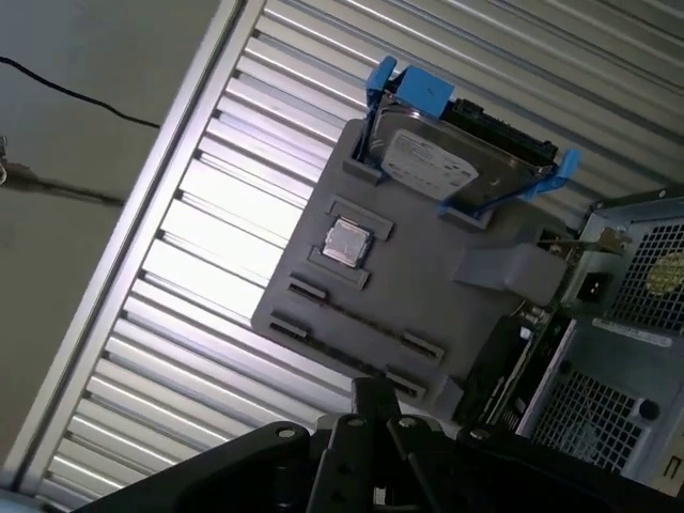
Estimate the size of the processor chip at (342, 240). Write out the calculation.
True size: about 3.6 cm
Endpoints: (327, 233), (365, 252)
Apparent size = sqrt((365 - 327)^2 + (252 - 233)^2) = 42 px
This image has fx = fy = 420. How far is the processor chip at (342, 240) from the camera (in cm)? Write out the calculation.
Depth = focal length * true size / apparent size = 420 * 3.6 / 42 = 36.0 cm
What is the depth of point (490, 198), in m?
0.294
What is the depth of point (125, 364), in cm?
37.7
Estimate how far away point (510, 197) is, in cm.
27.4
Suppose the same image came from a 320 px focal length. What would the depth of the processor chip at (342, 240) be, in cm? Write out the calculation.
Depth = focal length * true size / apparent size = 320 * 3.6 / 42 = 27.4 cm
